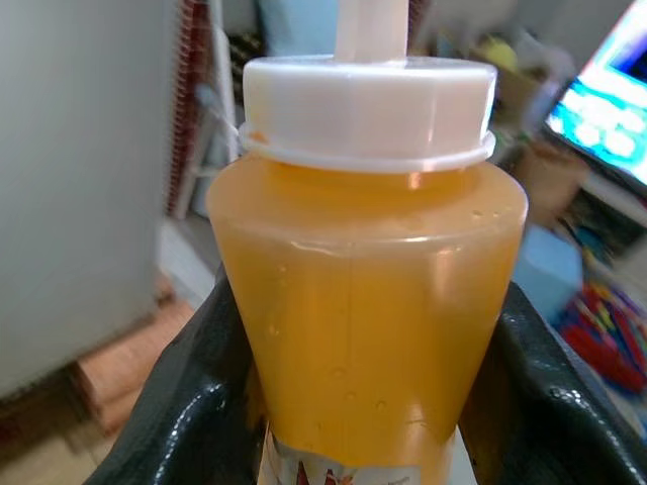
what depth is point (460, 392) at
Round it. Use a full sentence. The depth of point (460, 392) is 3 inches.
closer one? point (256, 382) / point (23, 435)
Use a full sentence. Of point (256, 382) and point (23, 435), nearest the camera position is point (256, 382).
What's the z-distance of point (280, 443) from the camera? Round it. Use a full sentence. The depth at point (280, 443) is 3 inches.
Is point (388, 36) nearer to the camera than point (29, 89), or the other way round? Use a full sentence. Comparing point (29, 89) and point (388, 36), the smaller distance from the camera belongs to point (388, 36).
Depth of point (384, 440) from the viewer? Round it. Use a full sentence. In this image, the depth of point (384, 440) is roughly 3 inches.
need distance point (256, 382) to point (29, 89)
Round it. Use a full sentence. A straight line from point (256, 382) to point (29, 89) would be 16 inches long.
